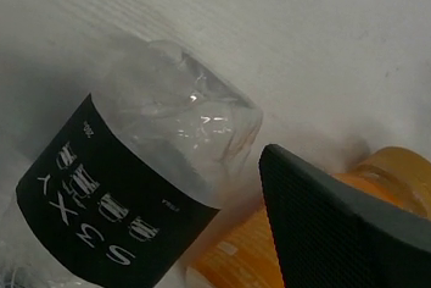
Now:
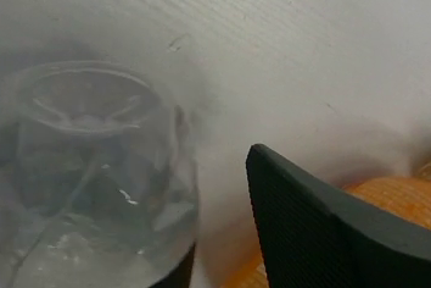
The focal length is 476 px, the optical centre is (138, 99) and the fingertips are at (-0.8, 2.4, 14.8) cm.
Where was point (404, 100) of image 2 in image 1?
[335, 111]
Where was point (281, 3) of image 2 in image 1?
[230, 33]
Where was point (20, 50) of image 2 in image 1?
[25, 66]
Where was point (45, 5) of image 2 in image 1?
[46, 32]
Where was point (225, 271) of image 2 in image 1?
[196, 253]
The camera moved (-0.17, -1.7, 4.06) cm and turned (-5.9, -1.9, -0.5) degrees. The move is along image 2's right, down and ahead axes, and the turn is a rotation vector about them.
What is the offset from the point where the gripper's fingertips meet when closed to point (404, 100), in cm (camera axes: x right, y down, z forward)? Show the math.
Same point in image 1: (335, 111)
Lens distortion: small
Corrected for the turn = (335, 111) rotated by (5.9, 1.9, 0.5) degrees = (354, 64)
Shift in x = 354 − 404 = -50 px
Pixels from centre = 354 − 138 = 216 px
Depth = (focal length × move right − pixels from centre × move ahead) / shift = (476 × (-0.17) − 216 × 4.06) / (-50) = (-80.92 − 876.96) / (-50) = -957.88 / (-50) = 19.2 cm
Right of the camera ≈ 10.9 cm
Down from the camera ≈ 0.1 cm
Offset = (right, down, depth) − fingertips = (10.9, 0.1, 19.2) − (-0.8, 2.4, 14.8) = (11.7, -2.3, 4.4) cm
Between the fingers? no
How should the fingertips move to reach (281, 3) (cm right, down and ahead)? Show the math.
Same point in image 1: (230, 33)
Lens distortion: small
Corrected for the turn = (230, 33) rotated by (5.9, 1.9, 0.5) degrees = (249, -18)
Shift in x = 249 − 281 = -32 px
Pixels from centre = 249 − 138 = 111 px
Depth = (focal length × move right − pixels from centre × move ahead) / shift = (476 × (-0.17) − 111 × 4.06) / (-32) = (-80.92 − 450.66) / (-32) = -531.58 / (-32) = 16.6 cm
Right of the camera = (x − centre x) × depth / focal length = (281 − 138) × 16.6 / 476 = 5.0 cm
Down from the camera = (y − centre y) × depth / focal length = (3 − 99) × 16.6 / 476 = -3.3 cm
Offset = (right, down, depth) − fingertips = (5.0, -3.3, 16.6) − (-0.8, 2.4, 14.8) = (5.8, -5.7, 1.8) cm
Between the fingers? no
